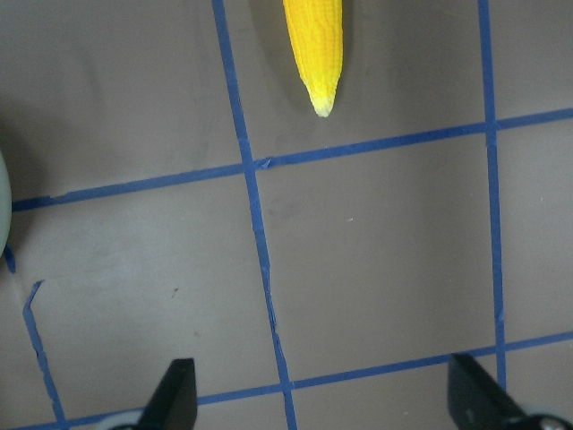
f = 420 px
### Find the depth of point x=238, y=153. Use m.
Estimated at 0.397 m.

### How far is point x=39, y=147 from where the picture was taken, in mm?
That's 385 mm.

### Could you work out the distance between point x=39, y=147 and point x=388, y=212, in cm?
Roughly 33.8 cm in a straight line.

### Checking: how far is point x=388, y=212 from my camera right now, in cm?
Maybe 41.7 cm.

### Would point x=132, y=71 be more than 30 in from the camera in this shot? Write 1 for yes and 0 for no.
0

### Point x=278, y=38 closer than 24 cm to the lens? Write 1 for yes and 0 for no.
0

